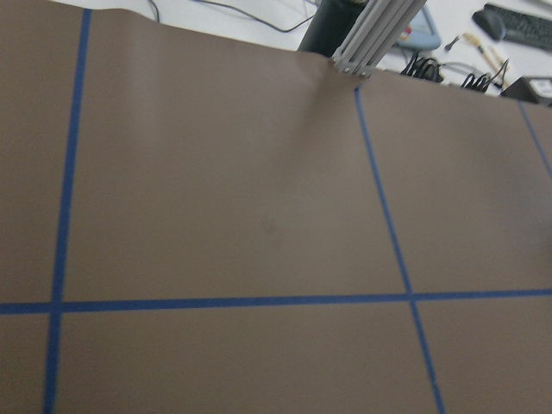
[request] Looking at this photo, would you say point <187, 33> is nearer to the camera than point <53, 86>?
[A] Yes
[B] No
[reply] [B]
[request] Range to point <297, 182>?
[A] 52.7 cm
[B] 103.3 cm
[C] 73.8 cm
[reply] [A]
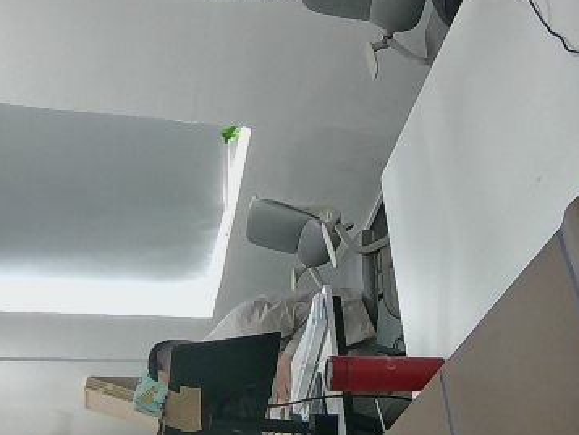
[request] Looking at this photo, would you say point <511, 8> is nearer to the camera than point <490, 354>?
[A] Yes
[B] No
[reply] [B]
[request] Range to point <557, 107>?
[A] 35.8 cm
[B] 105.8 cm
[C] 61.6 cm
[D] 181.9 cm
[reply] [B]
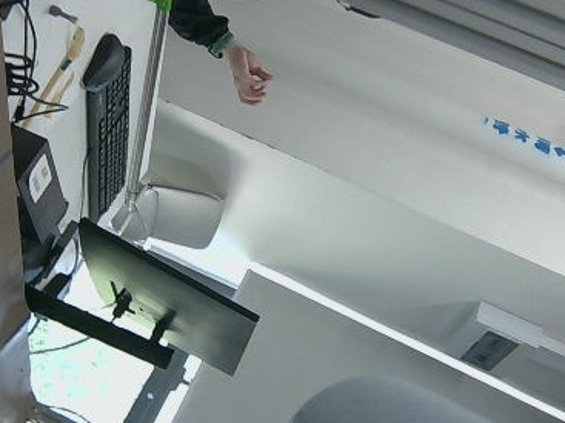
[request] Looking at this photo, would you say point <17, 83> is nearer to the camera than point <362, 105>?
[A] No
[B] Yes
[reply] [B]
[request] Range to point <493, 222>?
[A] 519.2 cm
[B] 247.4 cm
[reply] [B]
